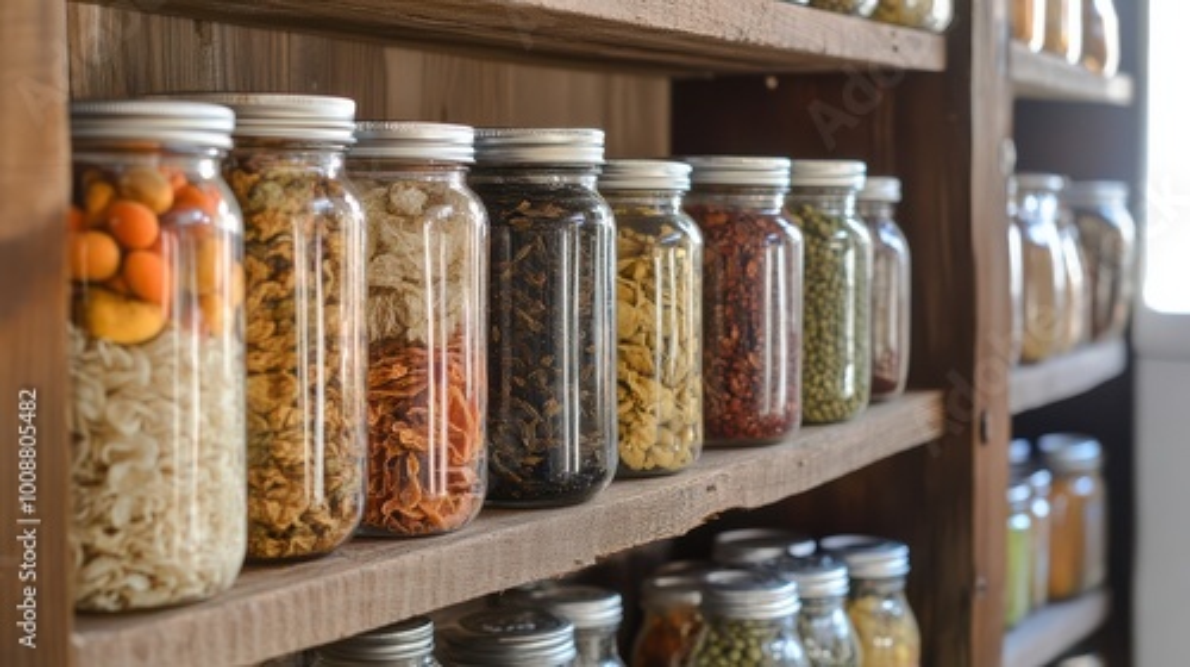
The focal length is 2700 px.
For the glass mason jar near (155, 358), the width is 11 cm.
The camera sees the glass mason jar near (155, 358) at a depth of 128 cm.
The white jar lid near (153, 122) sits 129 cm from the camera.
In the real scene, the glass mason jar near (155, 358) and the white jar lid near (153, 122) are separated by 11 cm, point to point.
